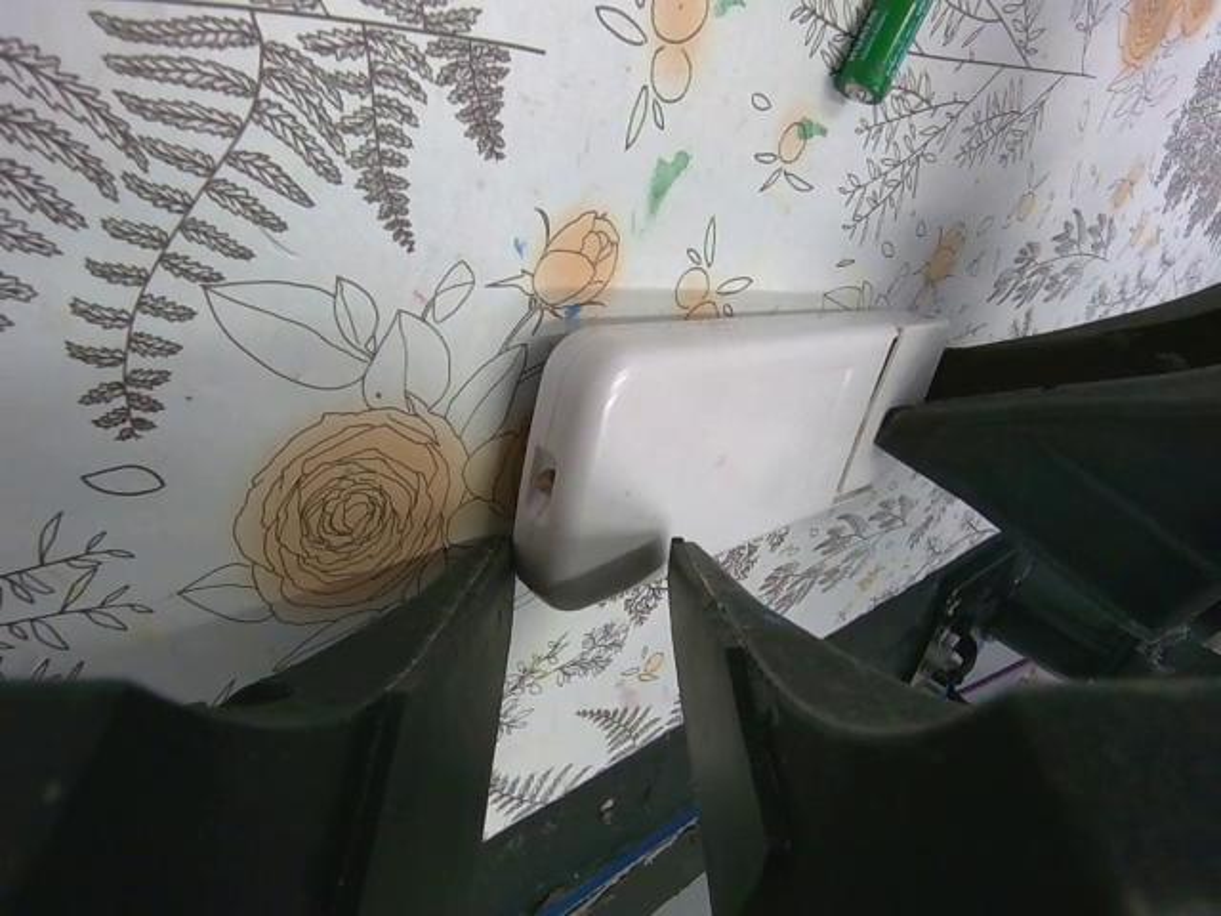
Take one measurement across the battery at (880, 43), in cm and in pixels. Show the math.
True size ~ 1.0 cm
Endpoints: (859, 33), (905, 57)
Apparent size = sqrt((905 - 859)**2 + (57 - 33)**2) = 52 px
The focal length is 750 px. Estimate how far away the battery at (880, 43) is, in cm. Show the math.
Distance from the camera = focal length * true size / apparent size = 750 * 1.0 / 52 = 14.4 cm
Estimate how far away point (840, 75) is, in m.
0.150
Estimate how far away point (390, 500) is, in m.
0.128
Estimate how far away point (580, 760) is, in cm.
21.3
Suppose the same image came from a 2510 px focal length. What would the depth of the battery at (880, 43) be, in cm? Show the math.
Distance from the camera = focal length * true size / apparent size = 2510 * 1.0 / 52 = 48.3 cm
